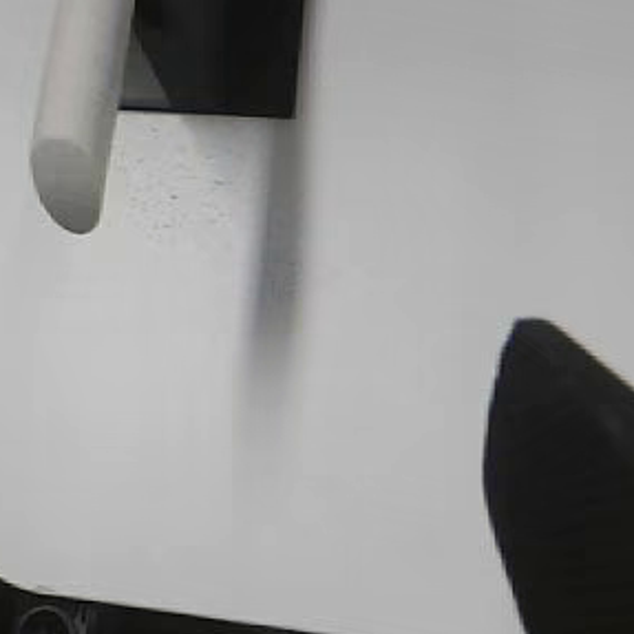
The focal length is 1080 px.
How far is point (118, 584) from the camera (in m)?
0.389
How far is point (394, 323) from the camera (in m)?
0.402
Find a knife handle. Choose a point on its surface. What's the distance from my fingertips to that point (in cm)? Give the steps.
Where the fingertips would meet: pixel (225, 414), depth ≈ 12.1 cm
Knife handle: pixel (89, 7), depth ≈ 29.2 cm
Forward = object depth - fingertip depth = 29.2 - 12.1 = 17.1 cm
Right of the fingertips ≈ -3.8 cm
Down from the fingertips ≈ -7.4 cm
Straight-line distance = √(forward² + right² + down²) = √(17.1² + (-3.8)² + (-7.4)²) = 19.0 cm
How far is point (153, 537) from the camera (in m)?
0.392
